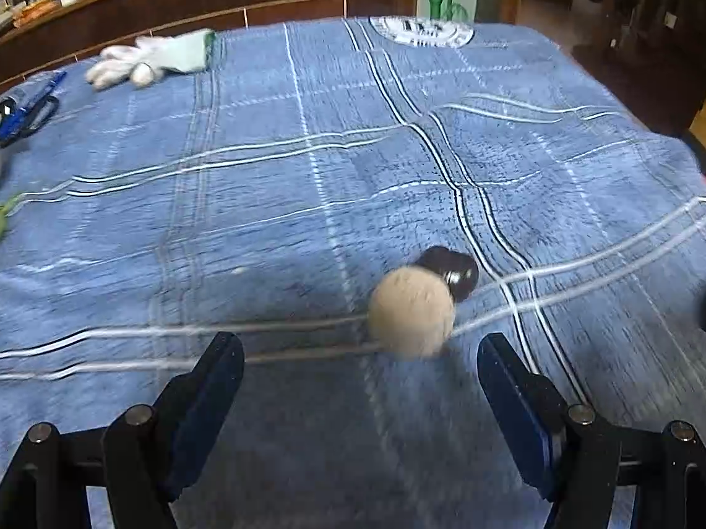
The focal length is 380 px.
| width (the rough tan round fruit at <411, 310>) | 3.3 cm |
| camera depth of the rough tan round fruit at <411, 310> | 13.6 cm |
